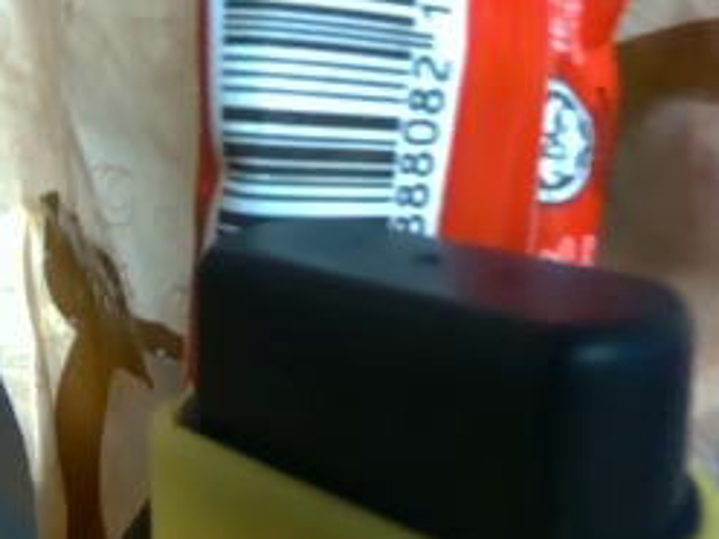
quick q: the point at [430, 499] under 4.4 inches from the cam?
yes
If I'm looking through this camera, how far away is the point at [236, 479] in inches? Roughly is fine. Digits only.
2
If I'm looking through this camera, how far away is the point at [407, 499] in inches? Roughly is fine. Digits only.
2
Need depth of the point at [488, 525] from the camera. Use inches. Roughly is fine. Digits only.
2
